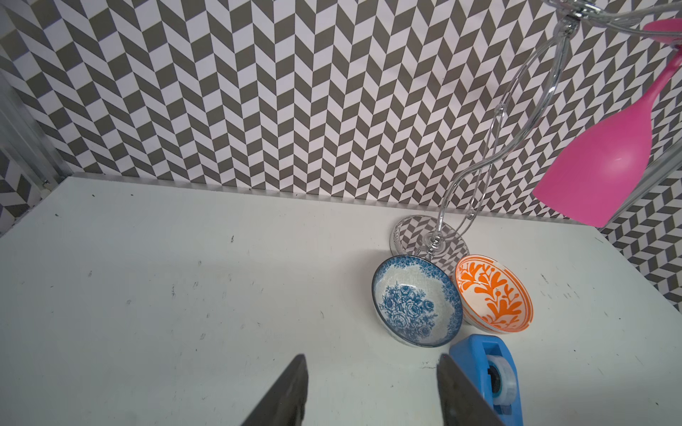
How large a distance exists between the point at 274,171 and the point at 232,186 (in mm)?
86

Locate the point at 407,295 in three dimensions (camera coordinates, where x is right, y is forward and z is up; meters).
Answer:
(0.066, 0.347, -0.091)

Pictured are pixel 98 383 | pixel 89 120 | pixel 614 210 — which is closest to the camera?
pixel 98 383

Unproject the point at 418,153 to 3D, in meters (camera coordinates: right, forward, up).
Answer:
(0.109, 0.460, 0.135)

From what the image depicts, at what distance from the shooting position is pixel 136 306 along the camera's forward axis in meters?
0.273

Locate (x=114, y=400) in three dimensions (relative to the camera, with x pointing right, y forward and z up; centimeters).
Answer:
(-22.8, 21.9, -14.6)

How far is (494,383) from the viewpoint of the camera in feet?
0.873

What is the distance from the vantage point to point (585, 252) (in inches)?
21.91

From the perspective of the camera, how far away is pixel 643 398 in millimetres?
343

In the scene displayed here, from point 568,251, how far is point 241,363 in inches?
26.36

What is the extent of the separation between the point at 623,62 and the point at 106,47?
0.750 metres

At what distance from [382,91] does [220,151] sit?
11.19 inches

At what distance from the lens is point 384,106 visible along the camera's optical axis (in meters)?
0.392

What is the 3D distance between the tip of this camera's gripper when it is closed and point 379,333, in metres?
0.237

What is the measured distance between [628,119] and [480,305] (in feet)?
0.854

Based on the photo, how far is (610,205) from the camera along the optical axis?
25.2 cm

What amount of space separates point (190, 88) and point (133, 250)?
222 mm

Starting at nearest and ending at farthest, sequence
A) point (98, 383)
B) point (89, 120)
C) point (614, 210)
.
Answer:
point (98, 383) → point (614, 210) → point (89, 120)

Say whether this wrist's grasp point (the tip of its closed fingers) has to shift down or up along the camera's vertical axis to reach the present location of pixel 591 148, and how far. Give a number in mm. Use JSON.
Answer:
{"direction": "up", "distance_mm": 130}

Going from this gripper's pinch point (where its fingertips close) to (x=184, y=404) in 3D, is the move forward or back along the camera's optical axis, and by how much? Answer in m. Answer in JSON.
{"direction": "forward", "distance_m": 0.132}

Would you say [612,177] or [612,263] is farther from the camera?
[612,263]

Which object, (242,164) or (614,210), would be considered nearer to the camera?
(614,210)

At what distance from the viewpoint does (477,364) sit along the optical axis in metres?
0.272

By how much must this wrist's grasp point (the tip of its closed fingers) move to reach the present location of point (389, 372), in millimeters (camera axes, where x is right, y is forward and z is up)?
(32, 194, -112)

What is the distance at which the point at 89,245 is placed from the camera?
309mm

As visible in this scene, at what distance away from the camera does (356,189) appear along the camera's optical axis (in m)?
0.492

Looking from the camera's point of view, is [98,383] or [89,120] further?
[89,120]
